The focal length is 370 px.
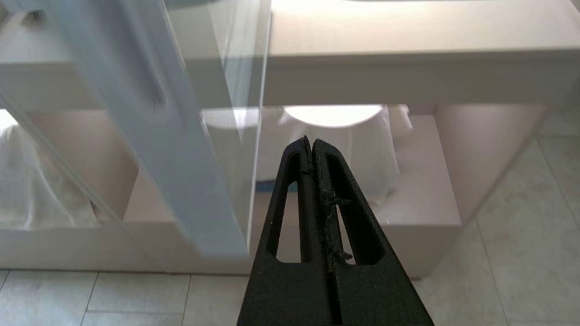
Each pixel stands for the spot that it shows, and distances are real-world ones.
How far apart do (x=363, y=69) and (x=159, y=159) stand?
0.360m

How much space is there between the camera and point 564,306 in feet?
3.718

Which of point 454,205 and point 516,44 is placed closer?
point 516,44

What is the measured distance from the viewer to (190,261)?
3.630 ft

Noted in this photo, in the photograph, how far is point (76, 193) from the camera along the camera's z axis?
0.892 m

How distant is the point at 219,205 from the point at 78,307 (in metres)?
1.237

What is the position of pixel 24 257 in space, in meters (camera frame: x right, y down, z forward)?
(-0.842, 0.300, 1.132)

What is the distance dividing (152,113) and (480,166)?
764 millimetres

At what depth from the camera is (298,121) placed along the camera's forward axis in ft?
2.421

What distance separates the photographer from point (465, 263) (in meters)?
1.218

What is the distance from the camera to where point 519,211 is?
1316 millimetres

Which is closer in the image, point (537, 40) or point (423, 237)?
point (537, 40)

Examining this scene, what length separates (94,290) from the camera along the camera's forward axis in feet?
3.964

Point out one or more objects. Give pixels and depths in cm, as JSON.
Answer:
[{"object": "open door", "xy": [153, 135], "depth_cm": 17.4}]

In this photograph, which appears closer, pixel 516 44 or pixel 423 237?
pixel 516 44

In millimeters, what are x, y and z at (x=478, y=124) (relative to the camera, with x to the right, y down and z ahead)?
(391, -81, 778)

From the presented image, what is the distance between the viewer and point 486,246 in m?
1.248

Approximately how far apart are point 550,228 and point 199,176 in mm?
1442
